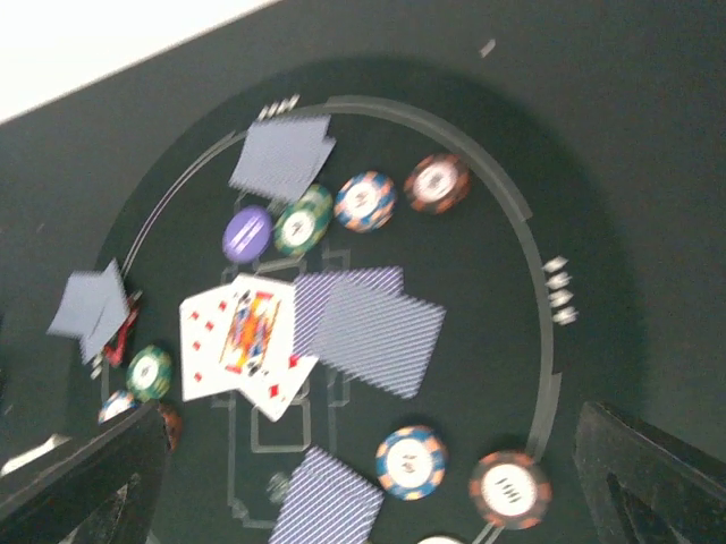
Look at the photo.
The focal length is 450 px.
(1) Estimate the camera's range to the round mat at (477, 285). (Unit: inches) Leave out the unit.
Solution: 11.5
(2) How much jaw opening does the purple button require? (Unit: inches) Leave out the unit.
Solution: 2.1
(3) Find the distance between the purple button at (247, 232) and the face-up cards at (244, 340). (Unit: inches) Leave out the unit.
Solution: 3.6
(4) Quick one: the face-down card or the face-up cards, which is farther out from the camera?
Solution: face-up cards
(5) What's the distance to the purple button from the camera position? (Unit: inches) Leave out the unit.
Solution: 14.8
